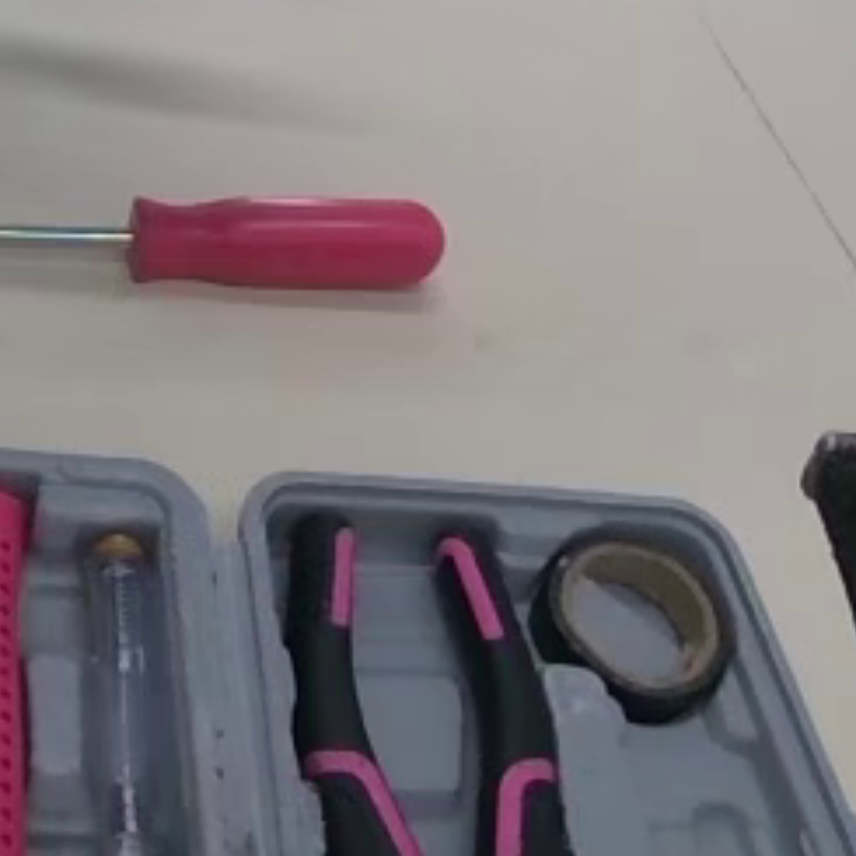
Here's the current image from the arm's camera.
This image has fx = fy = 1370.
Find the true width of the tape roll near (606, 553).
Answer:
Around 4.3 cm.
